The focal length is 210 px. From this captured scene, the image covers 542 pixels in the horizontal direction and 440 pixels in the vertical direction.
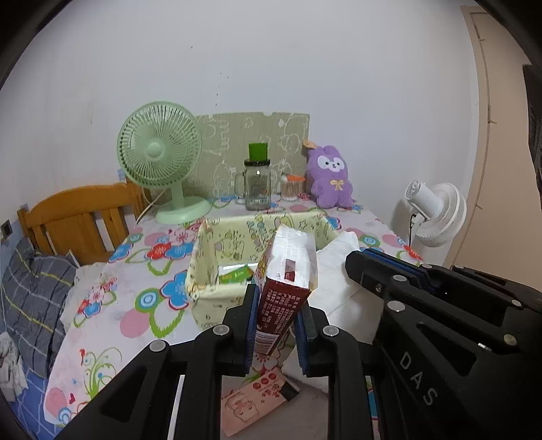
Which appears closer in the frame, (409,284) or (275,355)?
(409,284)

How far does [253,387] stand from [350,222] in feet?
1.50

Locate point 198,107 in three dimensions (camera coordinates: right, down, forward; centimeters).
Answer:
(-23.3, -40.3, 53.0)

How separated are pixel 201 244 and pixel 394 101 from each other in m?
0.85

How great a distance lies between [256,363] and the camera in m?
0.21

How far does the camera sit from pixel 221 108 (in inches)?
21.46

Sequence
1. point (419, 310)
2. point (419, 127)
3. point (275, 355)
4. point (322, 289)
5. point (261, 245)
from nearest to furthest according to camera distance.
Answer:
point (419, 310) < point (322, 289) < point (275, 355) < point (261, 245) < point (419, 127)

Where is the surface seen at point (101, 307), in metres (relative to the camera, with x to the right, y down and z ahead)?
(-0.297, 0.123, 0.255)

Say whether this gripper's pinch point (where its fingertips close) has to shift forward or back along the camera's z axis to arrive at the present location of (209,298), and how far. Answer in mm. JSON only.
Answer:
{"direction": "forward", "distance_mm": 56}

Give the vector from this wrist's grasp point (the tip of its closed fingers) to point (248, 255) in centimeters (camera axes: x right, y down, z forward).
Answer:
(-4.0, -0.3, 21.5)

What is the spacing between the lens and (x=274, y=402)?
16.2 centimetres

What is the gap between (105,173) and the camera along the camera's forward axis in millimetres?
551

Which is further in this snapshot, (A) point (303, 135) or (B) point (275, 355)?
(A) point (303, 135)

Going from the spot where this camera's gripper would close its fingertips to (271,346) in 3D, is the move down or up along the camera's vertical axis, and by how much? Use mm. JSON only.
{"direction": "down", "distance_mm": 38}

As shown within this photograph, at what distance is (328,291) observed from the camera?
0.12 m

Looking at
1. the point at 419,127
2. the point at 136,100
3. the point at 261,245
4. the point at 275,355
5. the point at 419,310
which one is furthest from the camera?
the point at 419,127

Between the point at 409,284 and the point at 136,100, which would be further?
the point at 136,100

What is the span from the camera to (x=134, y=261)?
371 millimetres

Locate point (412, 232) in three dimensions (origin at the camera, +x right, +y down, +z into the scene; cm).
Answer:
(56.7, -1.9, 71.3)

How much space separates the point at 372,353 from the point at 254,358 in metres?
0.19

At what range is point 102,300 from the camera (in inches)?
10.53

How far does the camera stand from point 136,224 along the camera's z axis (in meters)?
0.64

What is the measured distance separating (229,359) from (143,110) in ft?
1.64

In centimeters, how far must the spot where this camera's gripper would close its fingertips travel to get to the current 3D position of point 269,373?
13.4

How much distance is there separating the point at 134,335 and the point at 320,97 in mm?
780

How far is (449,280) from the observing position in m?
0.08

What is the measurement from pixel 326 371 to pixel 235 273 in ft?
0.82
